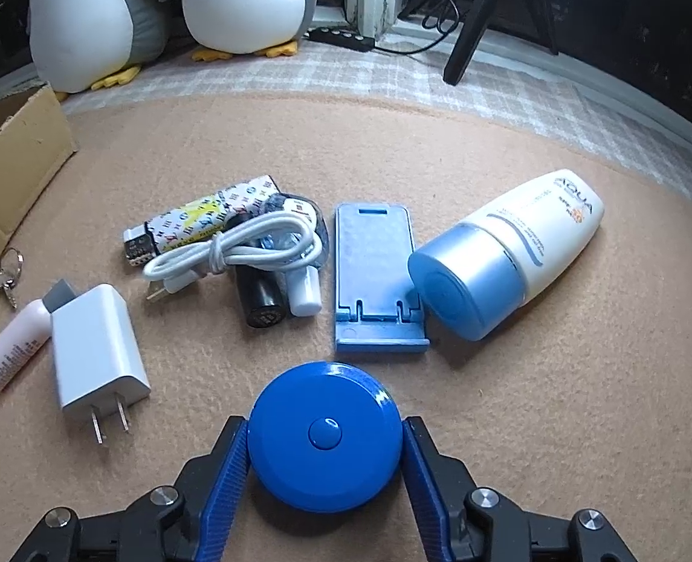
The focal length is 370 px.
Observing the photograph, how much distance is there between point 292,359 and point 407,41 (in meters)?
0.347

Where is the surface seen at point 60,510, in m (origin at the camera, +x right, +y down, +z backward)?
(-0.064, 0.049, -0.053)

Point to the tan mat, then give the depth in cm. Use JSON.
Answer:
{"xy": [564, 454], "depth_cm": 12.0}

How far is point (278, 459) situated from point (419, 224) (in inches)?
5.00

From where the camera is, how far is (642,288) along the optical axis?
169 millimetres

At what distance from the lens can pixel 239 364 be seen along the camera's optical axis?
0.450 ft

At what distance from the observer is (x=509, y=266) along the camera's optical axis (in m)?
0.134

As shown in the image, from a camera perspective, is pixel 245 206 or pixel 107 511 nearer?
pixel 107 511

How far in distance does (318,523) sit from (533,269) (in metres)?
0.124

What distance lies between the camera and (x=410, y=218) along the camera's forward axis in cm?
18.2

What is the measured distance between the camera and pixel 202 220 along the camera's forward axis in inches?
6.47

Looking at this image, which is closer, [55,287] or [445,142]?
[55,287]

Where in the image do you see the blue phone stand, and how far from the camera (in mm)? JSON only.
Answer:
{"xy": [378, 278], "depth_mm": 156}

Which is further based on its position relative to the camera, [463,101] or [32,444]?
[463,101]

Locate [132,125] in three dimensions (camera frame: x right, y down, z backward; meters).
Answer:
(-0.159, -0.125, -0.235)

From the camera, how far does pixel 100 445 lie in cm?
11.4

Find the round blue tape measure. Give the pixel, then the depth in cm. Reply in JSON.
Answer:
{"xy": [325, 436], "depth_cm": 10.2}

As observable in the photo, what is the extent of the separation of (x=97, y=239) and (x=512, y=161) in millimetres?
254

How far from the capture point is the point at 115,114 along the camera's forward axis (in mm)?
250

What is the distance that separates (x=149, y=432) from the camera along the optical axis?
0.119 metres

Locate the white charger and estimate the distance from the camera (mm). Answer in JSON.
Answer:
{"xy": [95, 342], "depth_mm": 116}
